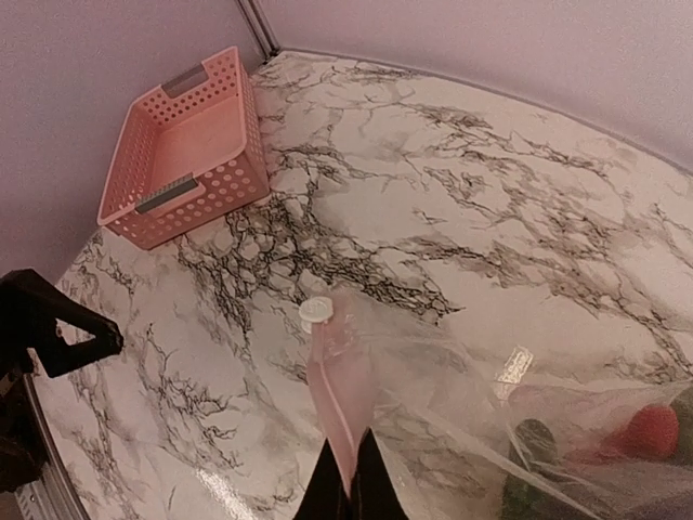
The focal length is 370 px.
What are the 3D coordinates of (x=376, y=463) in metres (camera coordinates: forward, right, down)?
(0.074, 0.009, 0.046)

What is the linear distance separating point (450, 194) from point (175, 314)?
0.320 meters

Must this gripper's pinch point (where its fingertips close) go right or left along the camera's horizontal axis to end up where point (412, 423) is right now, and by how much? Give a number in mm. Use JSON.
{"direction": "right", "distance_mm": 56}

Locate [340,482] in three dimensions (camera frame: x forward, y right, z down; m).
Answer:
(0.068, 0.001, 0.047)

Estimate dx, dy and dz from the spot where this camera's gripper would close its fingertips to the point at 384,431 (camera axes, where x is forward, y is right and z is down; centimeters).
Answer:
(17.4, 3.6, 8.4)

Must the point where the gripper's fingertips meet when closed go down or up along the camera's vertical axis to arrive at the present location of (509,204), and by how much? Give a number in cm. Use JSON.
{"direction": "up", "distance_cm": 10.3}

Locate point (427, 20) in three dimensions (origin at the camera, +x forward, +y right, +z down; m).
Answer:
(0.420, 0.120, -0.316)

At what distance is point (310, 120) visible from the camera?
48.4 centimetres

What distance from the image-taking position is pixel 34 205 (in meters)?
0.473

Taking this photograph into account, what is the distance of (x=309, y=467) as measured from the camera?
0.877 ft

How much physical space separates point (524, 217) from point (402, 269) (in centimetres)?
12.9

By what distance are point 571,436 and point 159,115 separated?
2.307ft

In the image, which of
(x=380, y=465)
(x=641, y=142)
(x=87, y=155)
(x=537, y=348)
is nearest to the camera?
(x=380, y=465)

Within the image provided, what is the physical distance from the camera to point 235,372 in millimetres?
329

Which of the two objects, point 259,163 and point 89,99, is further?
point 89,99

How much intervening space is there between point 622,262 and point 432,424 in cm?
22.2

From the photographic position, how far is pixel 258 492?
0.872 ft

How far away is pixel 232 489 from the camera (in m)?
0.272

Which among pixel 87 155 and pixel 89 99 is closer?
pixel 89 99

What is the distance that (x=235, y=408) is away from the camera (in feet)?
1.019

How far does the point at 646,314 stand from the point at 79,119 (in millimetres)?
777

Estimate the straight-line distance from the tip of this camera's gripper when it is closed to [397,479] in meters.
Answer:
0.196

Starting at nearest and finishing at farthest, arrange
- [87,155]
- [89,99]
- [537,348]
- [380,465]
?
[380,465]
[537,348]
[89,99]
[87,155]

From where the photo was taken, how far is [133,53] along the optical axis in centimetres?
50.0

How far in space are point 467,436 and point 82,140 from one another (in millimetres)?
666

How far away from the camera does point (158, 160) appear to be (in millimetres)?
546
